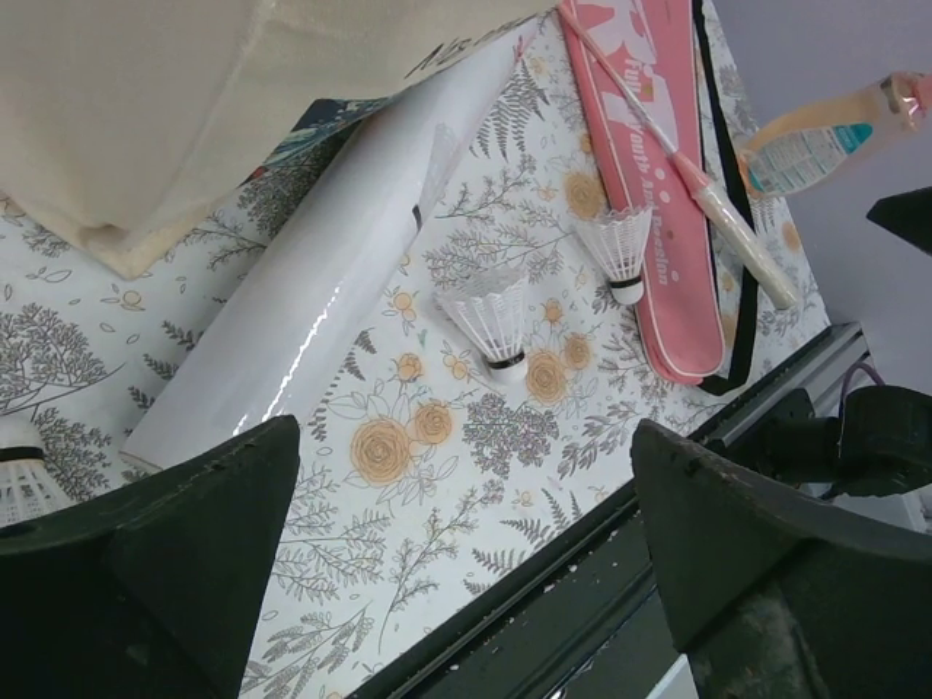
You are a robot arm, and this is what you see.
Operator: What lateral correction lines the TCP up with the long white tube at pixel <267, 360> in cm? Roughly is fine. Reply in plain English.
Robot: It's 9 centimetres left.
Operator: The gripper must shift which way to line up with the white feather shuttlecock at pixel <31, 495>, left or right? Reply in plain English.
Robot: For the white feather shuttlecock at pixel <31, 495>, it's left.
Operator: Going 1 centimetre along the direction the fingers point: short of the white feather shuttlecock at pixel <31, 495> still? Answer yes or no.
Robot: yes
Operator: Give me the depth of the long white tube at pixel <267, 360>. Measure in cm. Roughly is fine. Reply in plain English.
Robot: Looks like 26 centimetres.
